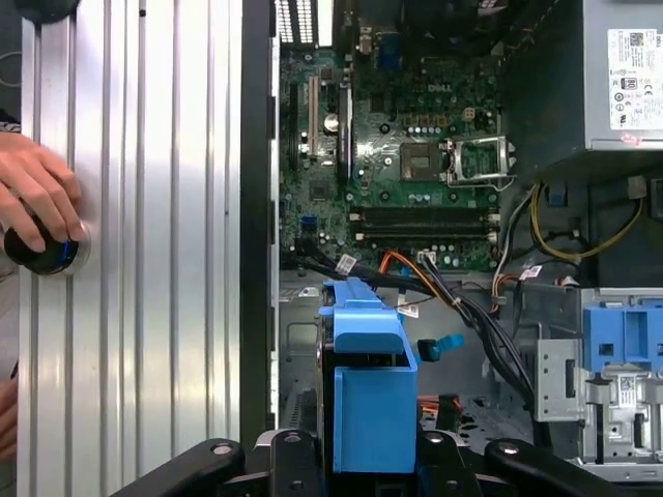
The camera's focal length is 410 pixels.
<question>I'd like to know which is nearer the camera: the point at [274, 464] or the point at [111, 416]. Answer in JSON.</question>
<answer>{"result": "point at [274, 464]"}</answer>
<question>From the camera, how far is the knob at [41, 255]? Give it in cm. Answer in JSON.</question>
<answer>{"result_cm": 41.6}</answer>
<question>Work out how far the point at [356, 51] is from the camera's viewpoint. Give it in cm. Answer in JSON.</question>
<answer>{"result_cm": 44.8}</answer>
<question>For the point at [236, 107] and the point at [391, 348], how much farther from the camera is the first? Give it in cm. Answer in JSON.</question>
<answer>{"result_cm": 36.4}</answer>
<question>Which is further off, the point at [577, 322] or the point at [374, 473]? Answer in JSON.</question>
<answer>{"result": "point at [577, 322]"}</answer>
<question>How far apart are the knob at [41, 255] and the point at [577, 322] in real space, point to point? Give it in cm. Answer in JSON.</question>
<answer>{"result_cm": 49.6}</answer>
